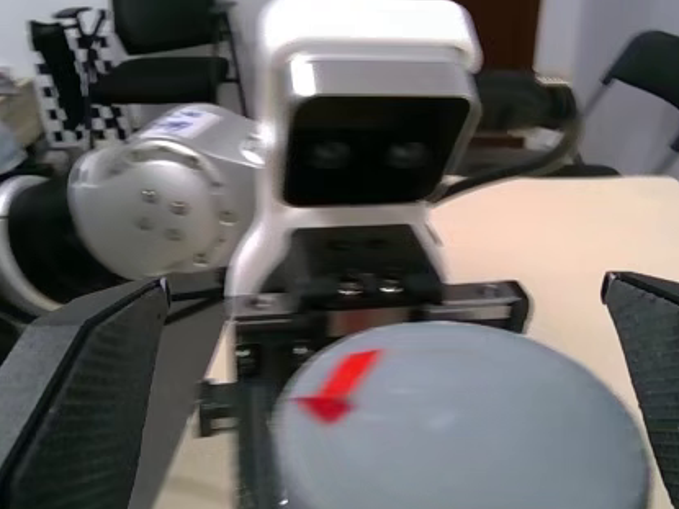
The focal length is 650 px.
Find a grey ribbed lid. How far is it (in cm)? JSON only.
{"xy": [478, 477], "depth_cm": 7.5}
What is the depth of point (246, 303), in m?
0.156
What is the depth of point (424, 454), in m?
0.076
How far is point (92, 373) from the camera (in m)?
0.073
